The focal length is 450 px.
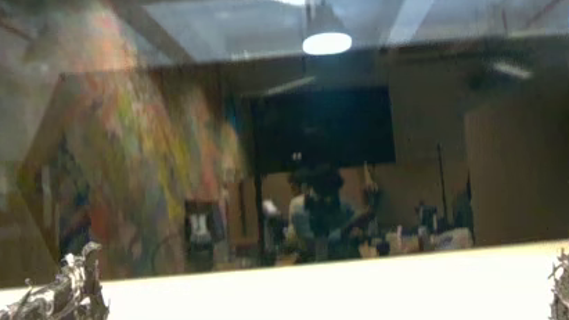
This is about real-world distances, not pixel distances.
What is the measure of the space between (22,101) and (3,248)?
12.23 inches

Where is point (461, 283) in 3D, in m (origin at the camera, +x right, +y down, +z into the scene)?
(0.335, 0.232, 0.829)

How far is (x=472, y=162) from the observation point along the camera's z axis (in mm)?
873

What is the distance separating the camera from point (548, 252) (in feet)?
2.650

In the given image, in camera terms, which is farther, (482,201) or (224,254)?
(224,254)

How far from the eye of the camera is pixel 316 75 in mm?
938

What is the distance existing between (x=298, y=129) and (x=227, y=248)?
0.282 metres

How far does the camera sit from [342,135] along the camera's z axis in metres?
0.921

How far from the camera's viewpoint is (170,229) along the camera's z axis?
95.4cm

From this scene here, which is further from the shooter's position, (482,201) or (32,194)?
(32,194)

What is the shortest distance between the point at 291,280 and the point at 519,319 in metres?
0.431

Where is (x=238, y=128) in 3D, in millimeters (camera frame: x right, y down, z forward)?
(-93, -68, 952)

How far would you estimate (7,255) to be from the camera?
983 millimetres

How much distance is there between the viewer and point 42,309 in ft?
0.267

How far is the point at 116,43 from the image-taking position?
39.04 inches

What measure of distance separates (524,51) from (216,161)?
0.675 meters

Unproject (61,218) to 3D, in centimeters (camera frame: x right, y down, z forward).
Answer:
(-46.3, 12.1, 98.3)

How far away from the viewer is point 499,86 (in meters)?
0.879

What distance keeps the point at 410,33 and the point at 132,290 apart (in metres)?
0.759

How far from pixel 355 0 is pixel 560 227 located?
613 mm
